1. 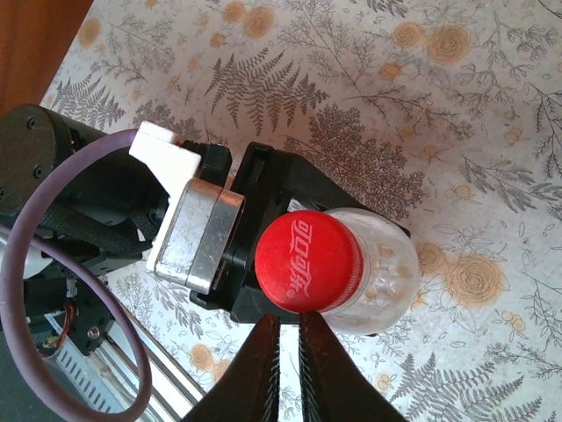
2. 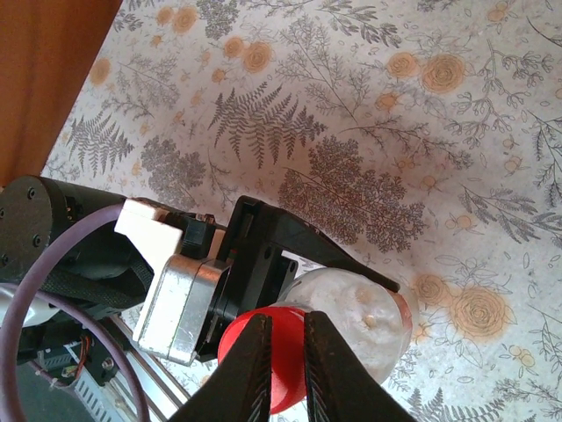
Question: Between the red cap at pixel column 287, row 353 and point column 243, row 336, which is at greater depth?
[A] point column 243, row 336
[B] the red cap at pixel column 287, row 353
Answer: B

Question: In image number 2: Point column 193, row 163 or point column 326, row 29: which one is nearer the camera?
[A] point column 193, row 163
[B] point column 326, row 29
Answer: B

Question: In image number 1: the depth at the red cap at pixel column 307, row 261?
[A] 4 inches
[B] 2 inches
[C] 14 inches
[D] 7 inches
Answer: A

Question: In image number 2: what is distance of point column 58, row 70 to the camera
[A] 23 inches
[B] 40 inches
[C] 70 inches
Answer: A

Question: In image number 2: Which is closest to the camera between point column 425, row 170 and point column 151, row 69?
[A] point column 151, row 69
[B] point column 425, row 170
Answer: B

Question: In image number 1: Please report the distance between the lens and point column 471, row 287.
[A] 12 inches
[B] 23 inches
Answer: A

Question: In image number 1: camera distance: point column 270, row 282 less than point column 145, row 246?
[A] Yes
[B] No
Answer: A

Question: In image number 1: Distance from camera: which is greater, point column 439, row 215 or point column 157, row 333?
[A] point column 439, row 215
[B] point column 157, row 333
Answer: B

